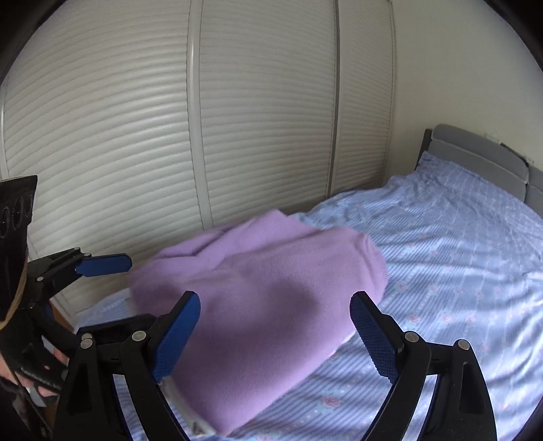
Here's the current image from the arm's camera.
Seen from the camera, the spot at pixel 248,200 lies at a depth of 40 in.
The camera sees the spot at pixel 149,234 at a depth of 29 in.
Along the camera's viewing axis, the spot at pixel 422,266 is 14 in out.
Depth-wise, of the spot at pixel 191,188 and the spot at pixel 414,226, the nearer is the spot at pixel 414,226.
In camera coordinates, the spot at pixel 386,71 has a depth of 46 in.
